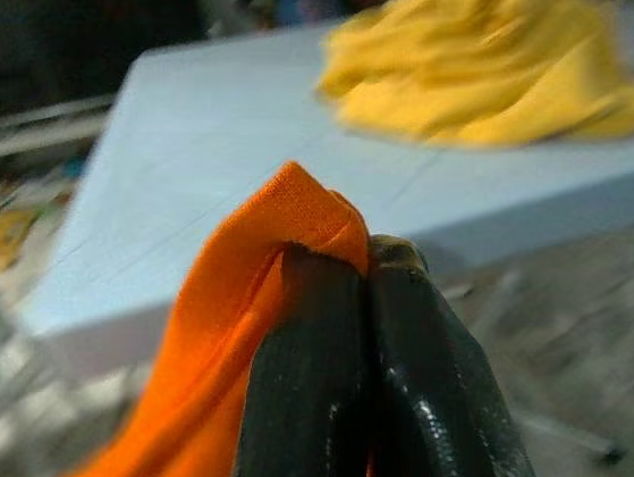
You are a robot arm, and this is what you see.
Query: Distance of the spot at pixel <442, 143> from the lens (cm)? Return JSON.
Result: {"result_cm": 32.0}
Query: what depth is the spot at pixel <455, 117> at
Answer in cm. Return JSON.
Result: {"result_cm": 32.4}
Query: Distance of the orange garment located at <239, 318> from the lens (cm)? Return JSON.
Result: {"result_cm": 9.2}
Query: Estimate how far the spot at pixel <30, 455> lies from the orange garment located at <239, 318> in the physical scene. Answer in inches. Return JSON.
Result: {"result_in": 45.7}
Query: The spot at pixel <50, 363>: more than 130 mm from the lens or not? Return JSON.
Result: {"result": true}
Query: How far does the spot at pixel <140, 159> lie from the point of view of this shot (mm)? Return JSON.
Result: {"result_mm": 391}
